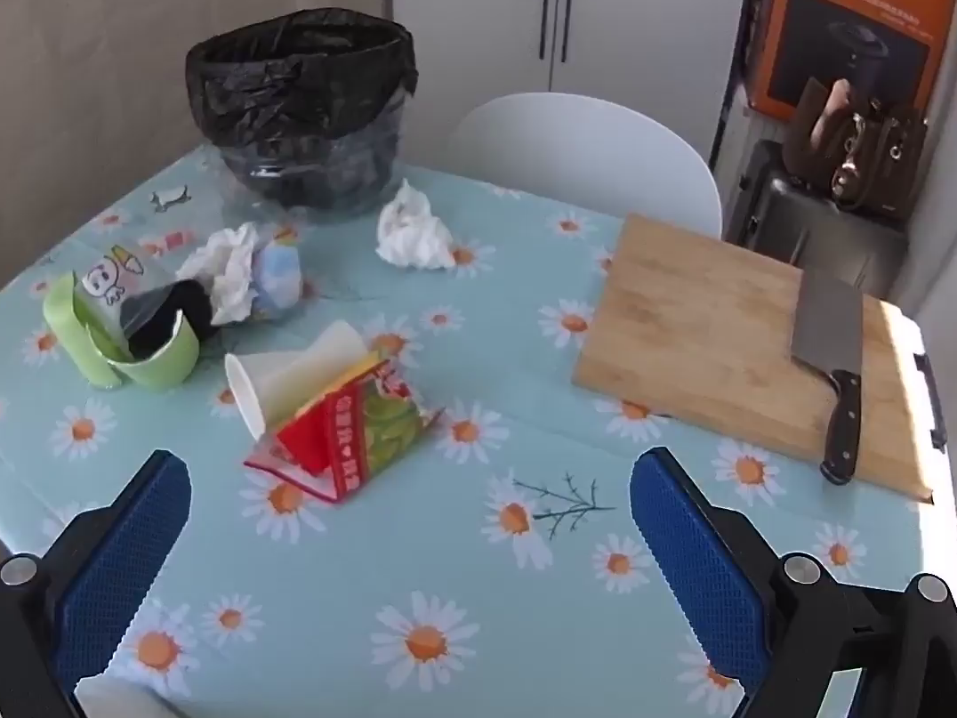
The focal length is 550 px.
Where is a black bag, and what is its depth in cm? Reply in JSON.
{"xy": [298, 101], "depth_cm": 45.1}
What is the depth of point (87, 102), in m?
0.742
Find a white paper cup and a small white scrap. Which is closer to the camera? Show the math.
White paper cup: pixel (273, 386), depth ≈ 33.2 cm
Small white scrap: pixel (412, 237), depth ≈ 49.8 cm
Compare the depths: 33.2 < 49.8
Answer: white paper cup
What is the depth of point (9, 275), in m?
0.696
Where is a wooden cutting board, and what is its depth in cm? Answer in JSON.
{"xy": [694, 318], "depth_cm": 43.4}
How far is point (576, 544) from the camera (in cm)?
30.9
